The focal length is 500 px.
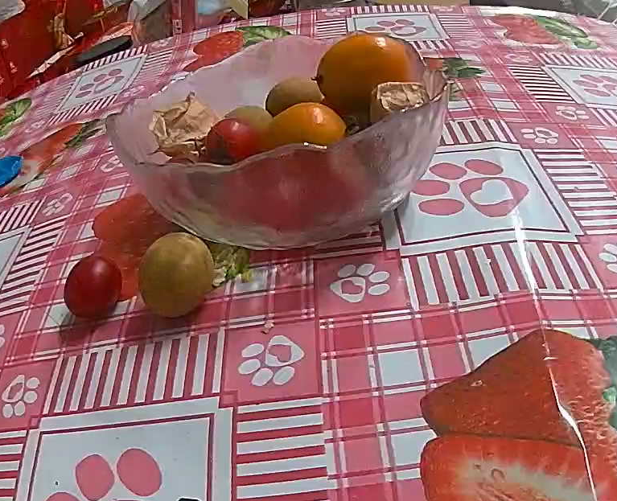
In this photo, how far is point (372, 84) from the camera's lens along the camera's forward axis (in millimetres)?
189

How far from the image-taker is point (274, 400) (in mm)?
135

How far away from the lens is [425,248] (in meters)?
0.173

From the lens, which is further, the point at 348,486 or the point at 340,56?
the point at 340,56

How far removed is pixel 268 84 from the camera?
230 mm

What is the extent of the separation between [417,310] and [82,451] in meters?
0.114

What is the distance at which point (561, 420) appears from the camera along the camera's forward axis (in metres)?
0.114

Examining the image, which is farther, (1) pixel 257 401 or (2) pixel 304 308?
(2) pixel 304 308

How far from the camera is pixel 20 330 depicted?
0.590 ft

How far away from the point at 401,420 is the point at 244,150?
4.35 inches

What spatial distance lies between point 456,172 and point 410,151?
0.197 feet

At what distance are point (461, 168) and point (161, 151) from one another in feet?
0.413

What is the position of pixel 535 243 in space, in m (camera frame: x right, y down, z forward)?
(0.082, -0.005, 0.168)

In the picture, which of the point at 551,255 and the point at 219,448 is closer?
the point at 219,448

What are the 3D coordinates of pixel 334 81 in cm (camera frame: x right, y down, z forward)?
(0.8, -6.9, 19.6)

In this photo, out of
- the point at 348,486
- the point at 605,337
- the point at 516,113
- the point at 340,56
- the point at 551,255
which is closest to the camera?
the point at 348,486

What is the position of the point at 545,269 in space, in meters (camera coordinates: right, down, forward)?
(0.081, 0.005, 0.157)

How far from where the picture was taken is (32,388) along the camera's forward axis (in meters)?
0.155

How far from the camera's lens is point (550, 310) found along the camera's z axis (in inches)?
5.62

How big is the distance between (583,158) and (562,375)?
13.4 cm

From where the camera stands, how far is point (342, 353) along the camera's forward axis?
0.143 meters

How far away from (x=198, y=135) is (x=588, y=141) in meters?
0.188

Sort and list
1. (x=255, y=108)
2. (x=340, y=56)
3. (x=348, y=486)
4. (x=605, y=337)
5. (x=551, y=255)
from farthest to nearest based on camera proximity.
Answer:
(x=255, y=108) > (x=340, y=56) > (x=551, y=255) > (x=605, y=337) > (x=348, y=486)
